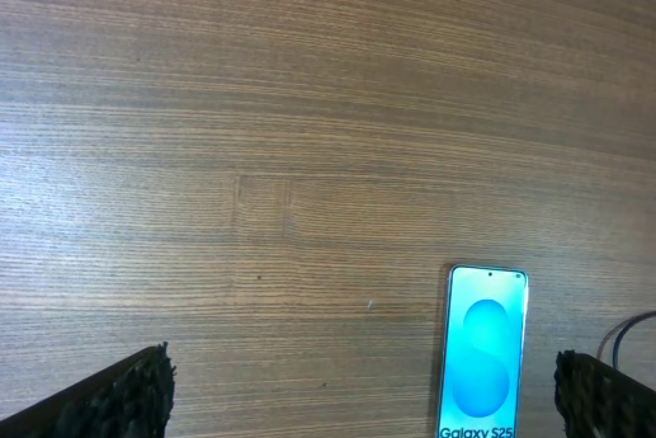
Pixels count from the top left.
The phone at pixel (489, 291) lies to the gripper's right.
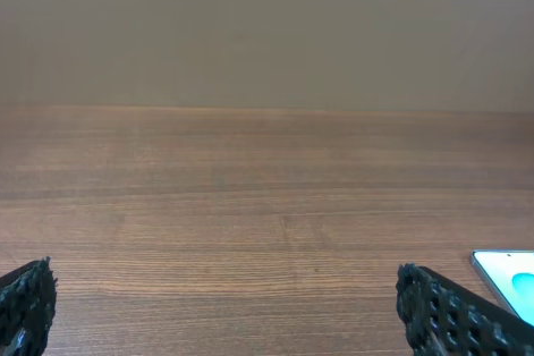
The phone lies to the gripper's right.
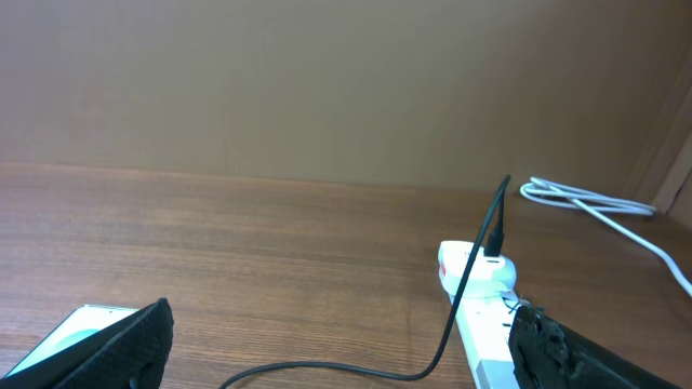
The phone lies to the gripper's left.
